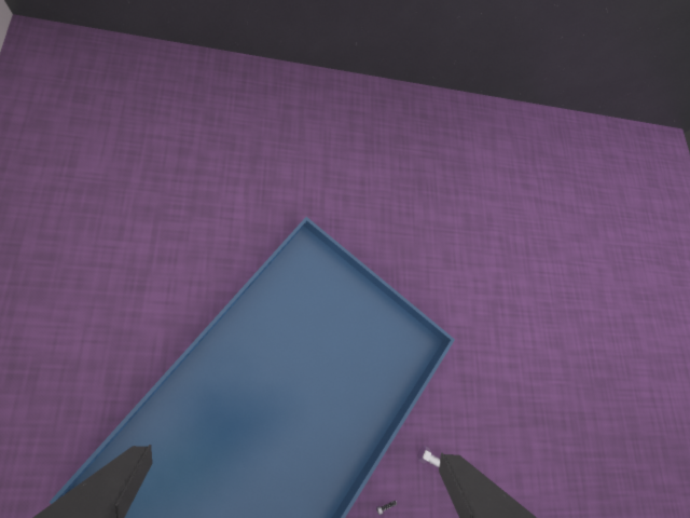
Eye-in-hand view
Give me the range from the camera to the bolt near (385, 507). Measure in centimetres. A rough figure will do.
It's 34 cm away.

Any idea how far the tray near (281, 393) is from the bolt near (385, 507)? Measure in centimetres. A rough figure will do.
They're about 13 cm apart.

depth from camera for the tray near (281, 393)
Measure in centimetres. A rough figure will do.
It's roughly 34 cm from the lens.

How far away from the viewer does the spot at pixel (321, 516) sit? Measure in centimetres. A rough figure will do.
Approximately 33 cm.

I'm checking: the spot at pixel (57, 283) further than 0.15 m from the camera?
Yes

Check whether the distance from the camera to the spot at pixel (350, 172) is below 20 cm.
No

